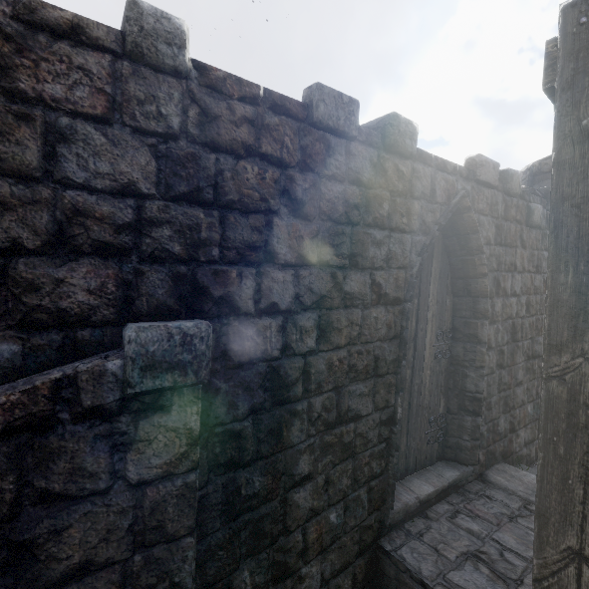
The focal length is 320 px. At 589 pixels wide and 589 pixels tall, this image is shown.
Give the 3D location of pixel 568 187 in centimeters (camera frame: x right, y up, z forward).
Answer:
(106, 41, 125)

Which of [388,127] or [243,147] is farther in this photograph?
[388,127]

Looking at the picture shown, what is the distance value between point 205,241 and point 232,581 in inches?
108

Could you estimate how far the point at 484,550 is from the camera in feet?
12.6

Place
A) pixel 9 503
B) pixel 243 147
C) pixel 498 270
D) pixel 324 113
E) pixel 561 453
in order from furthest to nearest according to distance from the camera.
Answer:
pixel 498 270 > pixel 324 113 > pixel 243 147 > pixel 9 503 > pixel 561 453

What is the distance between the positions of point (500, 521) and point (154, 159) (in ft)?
19.0

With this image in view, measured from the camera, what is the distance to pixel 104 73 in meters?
1.88

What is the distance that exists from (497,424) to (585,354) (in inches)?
210

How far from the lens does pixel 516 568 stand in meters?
3.63

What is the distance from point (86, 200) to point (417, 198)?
10.9ft

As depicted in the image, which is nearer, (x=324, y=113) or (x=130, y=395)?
(x=130, y=395)

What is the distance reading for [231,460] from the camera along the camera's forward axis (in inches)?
99.9

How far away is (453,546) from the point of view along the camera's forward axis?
3.90 metres

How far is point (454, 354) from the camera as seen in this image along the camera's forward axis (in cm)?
515

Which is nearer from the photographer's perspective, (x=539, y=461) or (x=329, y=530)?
(x=539, y=461)

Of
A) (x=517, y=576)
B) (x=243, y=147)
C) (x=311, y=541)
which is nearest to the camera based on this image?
(x=243, y=147)

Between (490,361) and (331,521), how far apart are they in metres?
3.64

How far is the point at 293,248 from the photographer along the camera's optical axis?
2806 millimetres

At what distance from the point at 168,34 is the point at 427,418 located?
212 inches

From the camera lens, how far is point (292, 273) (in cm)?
283

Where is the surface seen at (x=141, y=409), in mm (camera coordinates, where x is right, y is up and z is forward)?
(-910, -677, 1876)

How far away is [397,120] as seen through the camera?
129 inches

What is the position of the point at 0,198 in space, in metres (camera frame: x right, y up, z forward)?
(-1.58, 0.51, 1.67)
